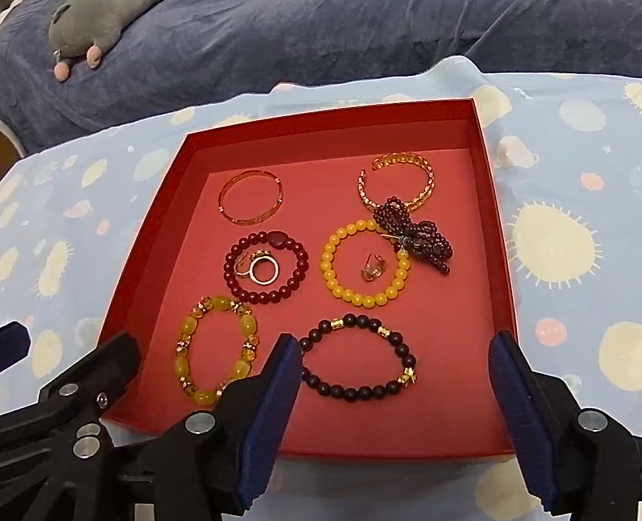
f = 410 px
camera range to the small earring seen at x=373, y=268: 27 cm
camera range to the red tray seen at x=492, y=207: 22 cm
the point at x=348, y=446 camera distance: 21 cm
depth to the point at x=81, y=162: 47 cm
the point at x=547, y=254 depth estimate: 23 cm
